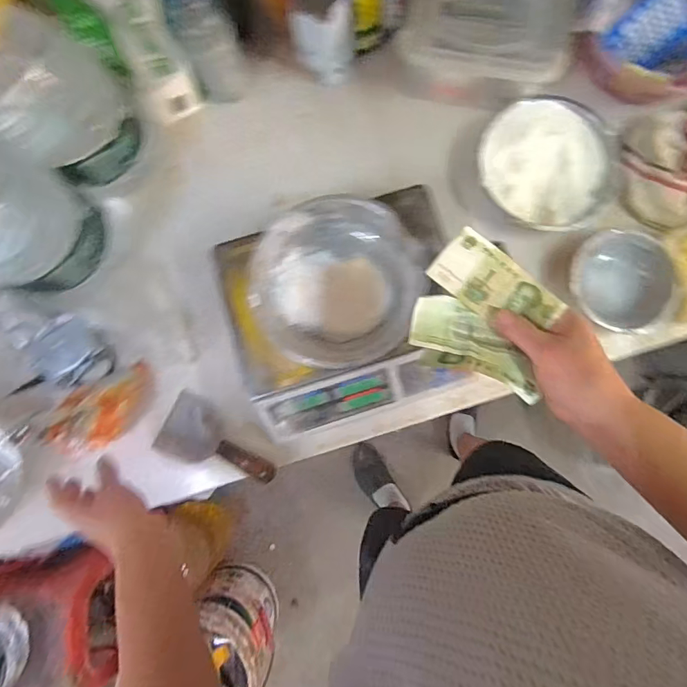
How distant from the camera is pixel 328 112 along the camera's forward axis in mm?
759

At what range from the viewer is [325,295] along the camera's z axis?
608mm

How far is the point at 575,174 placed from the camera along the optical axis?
2.224 ft

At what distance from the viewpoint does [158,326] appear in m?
0.768

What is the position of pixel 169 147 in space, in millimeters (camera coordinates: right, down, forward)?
(-291, -335, 741)

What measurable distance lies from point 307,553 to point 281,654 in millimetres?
279

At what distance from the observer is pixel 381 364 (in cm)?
64.0

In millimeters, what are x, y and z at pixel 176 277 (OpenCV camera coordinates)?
(-283, -119, 777)

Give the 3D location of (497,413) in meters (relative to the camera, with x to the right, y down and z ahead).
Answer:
(0.484, 0.208, 1.399)

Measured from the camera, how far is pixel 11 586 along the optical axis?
1158mm

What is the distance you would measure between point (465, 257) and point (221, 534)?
1360 millimetres

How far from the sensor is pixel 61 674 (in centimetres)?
109.3

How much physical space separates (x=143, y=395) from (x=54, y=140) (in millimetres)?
435

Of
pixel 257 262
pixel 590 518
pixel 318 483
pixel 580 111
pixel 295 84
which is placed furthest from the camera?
pixel 318 483

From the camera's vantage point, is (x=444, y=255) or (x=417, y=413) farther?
(x=417, y=413)

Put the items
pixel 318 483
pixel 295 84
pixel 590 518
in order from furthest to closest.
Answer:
pixel 318 483
pixel 295 84
pixel 590 518

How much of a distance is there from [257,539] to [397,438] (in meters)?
0.546

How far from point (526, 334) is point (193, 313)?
56.7cm

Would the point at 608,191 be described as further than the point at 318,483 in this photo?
No

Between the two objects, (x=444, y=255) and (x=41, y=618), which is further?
(x=41, y=618)

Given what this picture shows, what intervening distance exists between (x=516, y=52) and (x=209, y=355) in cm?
67.8

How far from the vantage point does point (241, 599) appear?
4.317 ft

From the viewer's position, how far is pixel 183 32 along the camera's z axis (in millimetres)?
616
